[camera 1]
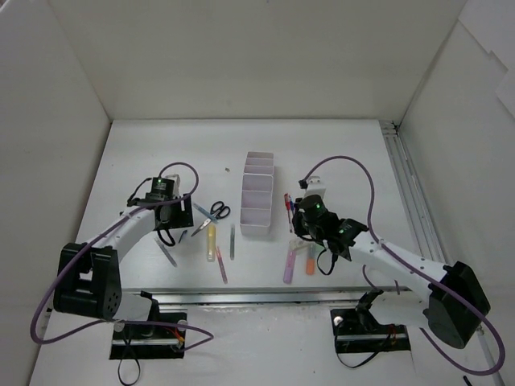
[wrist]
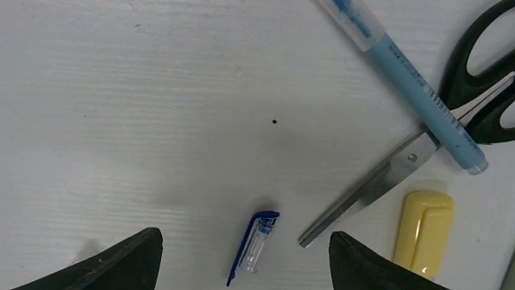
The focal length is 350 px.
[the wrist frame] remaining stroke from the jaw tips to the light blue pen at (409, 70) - 5.4 cm
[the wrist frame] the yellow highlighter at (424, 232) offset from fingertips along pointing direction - 1.8 cm
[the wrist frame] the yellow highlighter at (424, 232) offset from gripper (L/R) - 9.1 cm to the right
